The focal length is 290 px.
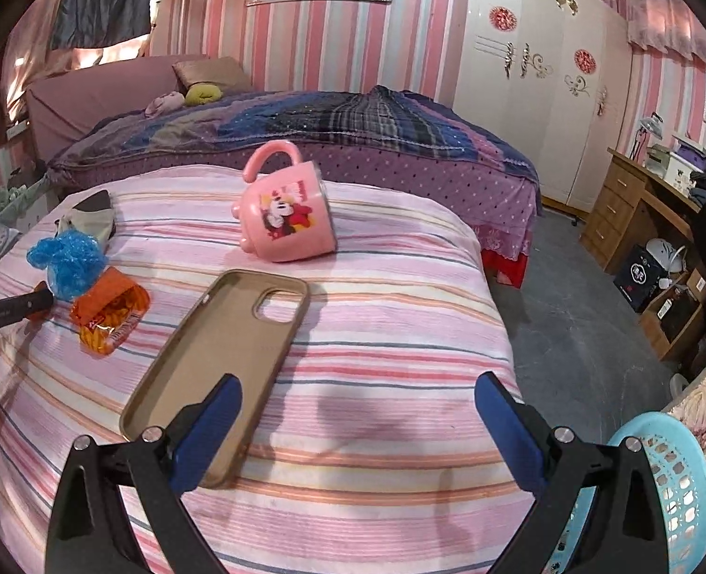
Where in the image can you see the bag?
[67, 264]

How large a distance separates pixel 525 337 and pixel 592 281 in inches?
32.80

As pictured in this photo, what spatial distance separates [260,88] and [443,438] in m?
2.955

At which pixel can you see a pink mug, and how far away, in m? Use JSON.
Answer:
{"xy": [286, 212], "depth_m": 0.194}

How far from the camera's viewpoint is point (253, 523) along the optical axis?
0.091m

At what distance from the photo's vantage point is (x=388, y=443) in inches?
4.91

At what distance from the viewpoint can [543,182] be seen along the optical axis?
1.846 meters

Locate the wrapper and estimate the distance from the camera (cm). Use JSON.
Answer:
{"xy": [110, 315], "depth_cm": 15.9}

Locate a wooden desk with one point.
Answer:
(638, 217)

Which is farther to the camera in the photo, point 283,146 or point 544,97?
point 544,97

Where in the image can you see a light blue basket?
(671, 499)

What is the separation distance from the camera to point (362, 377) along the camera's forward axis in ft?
0.498

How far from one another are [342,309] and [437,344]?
6.5 cm

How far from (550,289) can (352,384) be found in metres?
1.294

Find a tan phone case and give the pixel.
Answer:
(215, 372)

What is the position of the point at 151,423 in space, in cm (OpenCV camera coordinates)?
(-10.9, 7.4, 11.6)

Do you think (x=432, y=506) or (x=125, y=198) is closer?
(x=432, y=506)

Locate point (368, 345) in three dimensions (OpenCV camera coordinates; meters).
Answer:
(0.009, 0.034, 0.168)

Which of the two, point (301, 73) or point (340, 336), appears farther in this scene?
point (301, 73)

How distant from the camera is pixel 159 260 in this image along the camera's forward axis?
222 mm

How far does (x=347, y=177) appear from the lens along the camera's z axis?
28.66 inches

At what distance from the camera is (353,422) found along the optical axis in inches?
5.21

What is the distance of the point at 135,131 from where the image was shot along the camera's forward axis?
805mm
